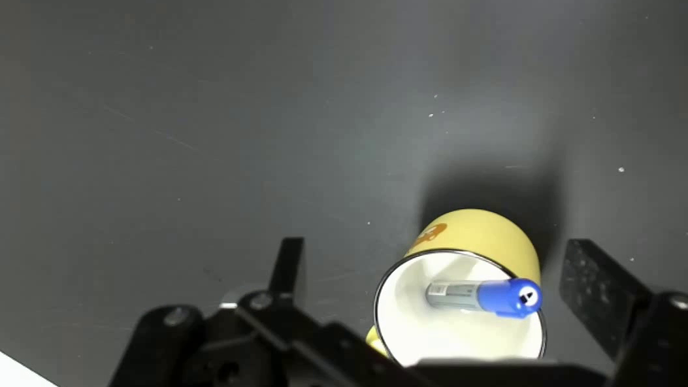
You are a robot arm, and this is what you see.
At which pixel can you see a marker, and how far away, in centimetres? (x=485, y=296), 24 cm
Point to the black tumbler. I can't tell, because I don't see any black tumbler.
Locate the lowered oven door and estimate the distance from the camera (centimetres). I can't spot any lowered oven door.
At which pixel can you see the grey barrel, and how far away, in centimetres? (x=453, y=295), 27 cm
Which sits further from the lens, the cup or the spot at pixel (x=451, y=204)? The spot at pixel (x=451, y=204)
